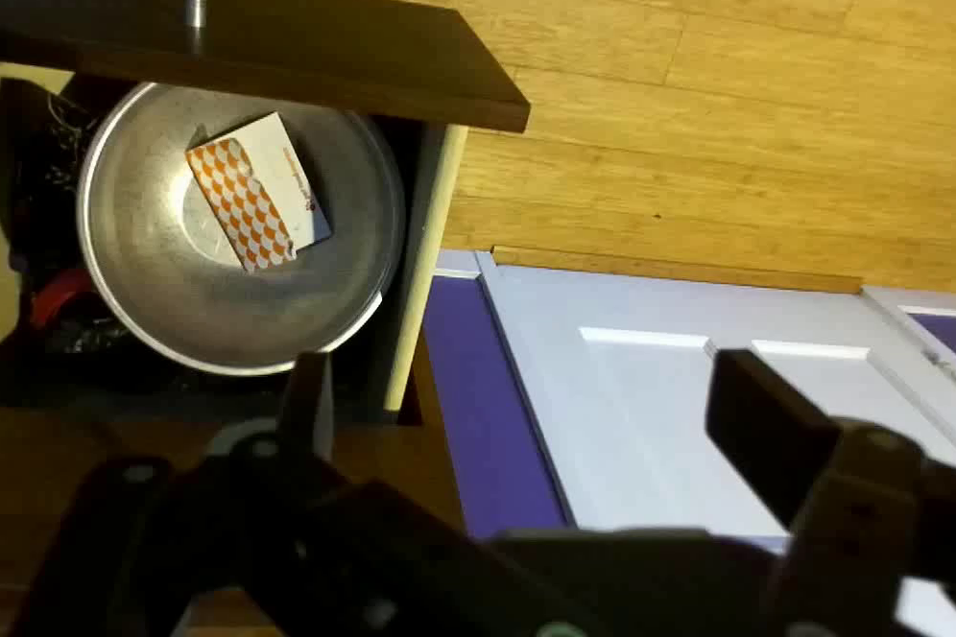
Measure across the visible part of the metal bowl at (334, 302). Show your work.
Actual span ≈ 19.5 cm
Edge pixels: (77, 214), (400, 257)
Span in the image = √((400 - 77)² + (257 - 214)²) = 326 px
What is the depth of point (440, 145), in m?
0.390
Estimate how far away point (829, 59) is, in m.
1.399
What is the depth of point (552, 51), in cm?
134.5
